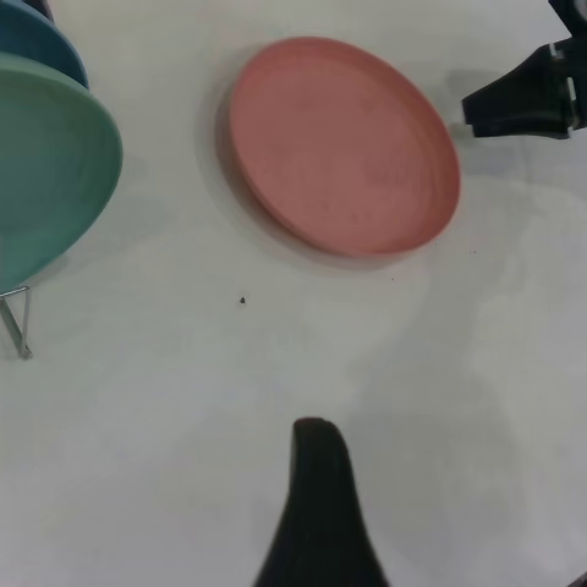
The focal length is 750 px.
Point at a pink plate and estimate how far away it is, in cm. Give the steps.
Location: (346, 153)
Edge pixels: (252, 59), (432, 239)
Apparent size = sqrt((432 - 252)^2 + (239 - 59)^2) = 255 px
True size: about 19.8 cm
Distance from the camera = focal length * true size / apparent size = 750 * 19.8 / 255 = 58.2 cm
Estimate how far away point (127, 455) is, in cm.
44.8
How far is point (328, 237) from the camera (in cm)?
55.9
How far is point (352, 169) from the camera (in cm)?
59.8
